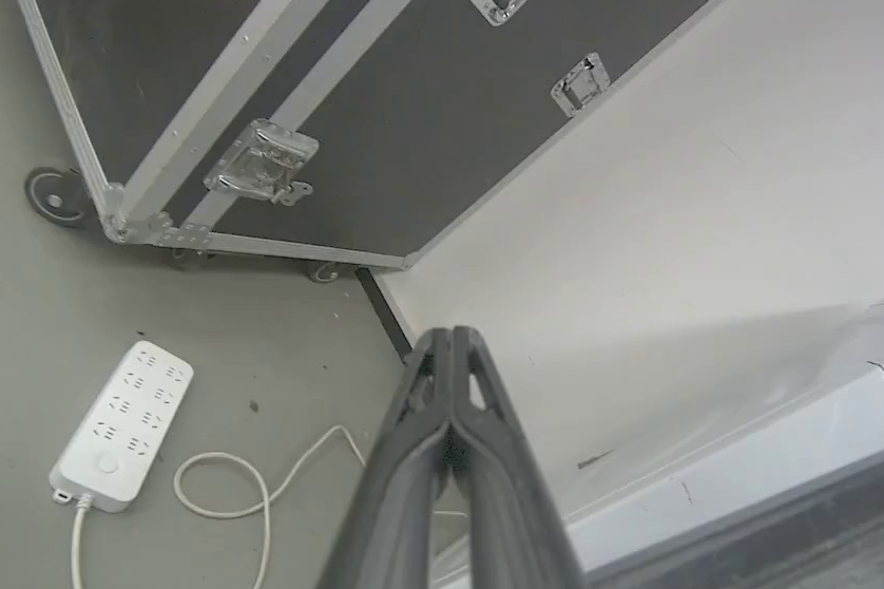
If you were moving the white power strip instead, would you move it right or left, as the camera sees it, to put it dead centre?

right

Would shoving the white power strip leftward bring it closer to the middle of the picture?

no

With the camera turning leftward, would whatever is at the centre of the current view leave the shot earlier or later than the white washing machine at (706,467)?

later

